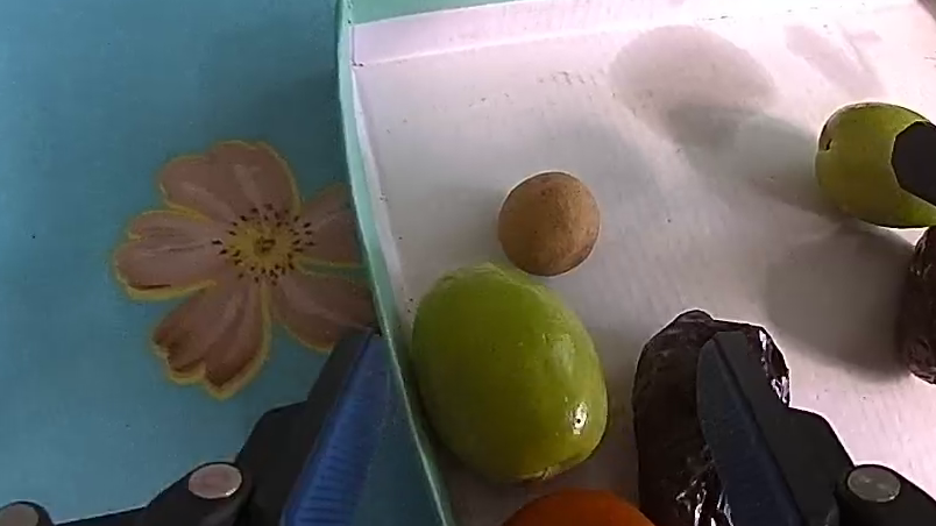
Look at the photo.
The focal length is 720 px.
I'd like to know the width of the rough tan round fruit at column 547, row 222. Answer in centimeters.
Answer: 2.7 cm.
